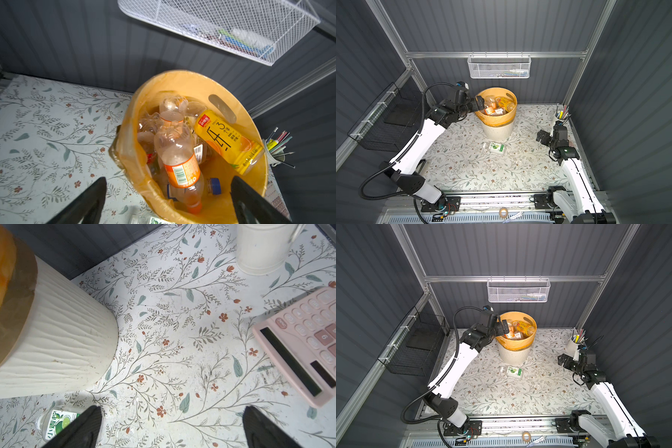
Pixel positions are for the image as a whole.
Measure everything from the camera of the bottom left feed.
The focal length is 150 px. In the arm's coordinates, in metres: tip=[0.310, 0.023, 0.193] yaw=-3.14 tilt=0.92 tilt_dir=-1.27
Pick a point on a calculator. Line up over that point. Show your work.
Calculator: at (324, 348)
Spot straight below the gripper: (209, 402)
Error right in the picture ≈ 0.164 m
Error up in the picture ≈ 0.065 m
Picture right, in the arm's axes = (cos(yaw), sin(yaw)) = (cos(-3.14), sin(-3.14)) = (-1.000, -0.002)
Picture up, in the arm's axes = (-sin(yaw), cos(yaw)) = (0.002, -1.000)
Move = error right × picture right + error up × picture up = 0.164 × (-1.000, -0.002) + 0.065 × (0.002, -1.000) = (-0.164, -0.065) m
New position = tip + move = (0.310, 0.023) + (-0.164, -0.065) = (0.146, -0.042) m
Distance to move = √((-0.164)² + (-0.065)²) = 0.176 m
Lined up already (within 0.02 m)? 0.176 ≥ 0.02, so no
